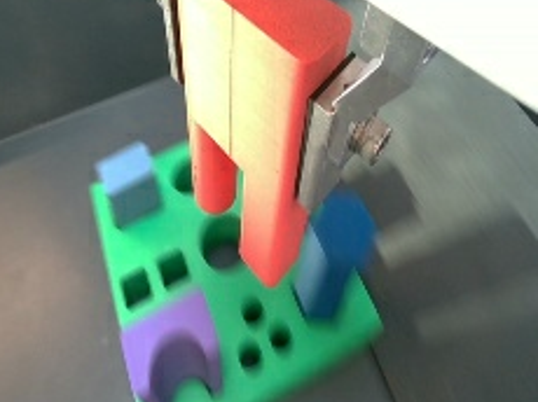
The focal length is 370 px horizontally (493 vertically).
[request] Once the photo is flipped top to bottom, which side of the frame holds the light blue block at (127, 178), right or left? Return JSON.
[reply] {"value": "left"}
[request] In a depth map where nearer surfaces are rendered brighter, which of the light blue block at (127, 178) or the red-orange plastic two-legged block at (258, 40) would appear darker? Return JSON.
[reply] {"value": "the light blue block"}
[request] To shrink the gap between the red-orange plastic two-legged block at (258, 40) and the light blue block at (127, 178), which way in the picture should the red-orange plastic two-legged block at (258, 40) be slid, left or right? Return JSON.
[reply] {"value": "left"}
[request] If a sonar at the camera pinged, whose echo would come back last, the red-orange plastic two-legged block at (258, 40) or the light blue block at (127, 178)? Return JSON.
[reply] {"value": "the light blue block"}
